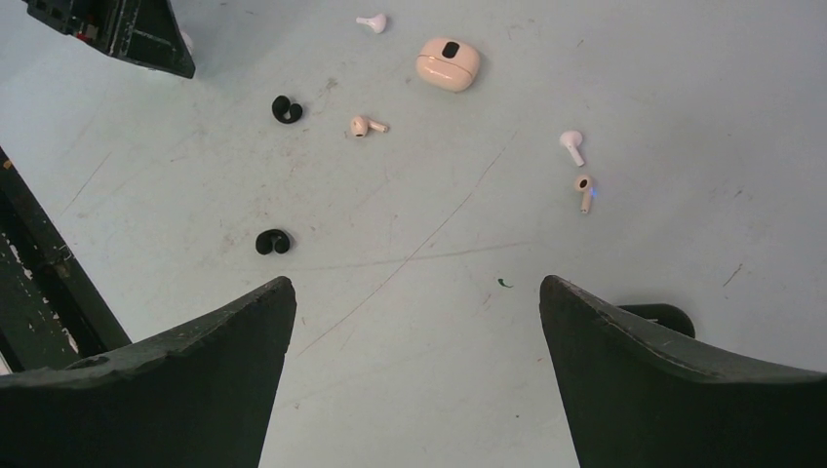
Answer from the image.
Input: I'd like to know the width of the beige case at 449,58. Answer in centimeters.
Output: Roughly 5 cm.
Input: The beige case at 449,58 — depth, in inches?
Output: Roughly 14 in.
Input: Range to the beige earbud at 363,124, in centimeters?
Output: Roughly 37 cm.
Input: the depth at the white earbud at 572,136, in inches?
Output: Roughly 14 in.
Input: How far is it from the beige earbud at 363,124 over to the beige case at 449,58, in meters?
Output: Roughly 0.09 m.
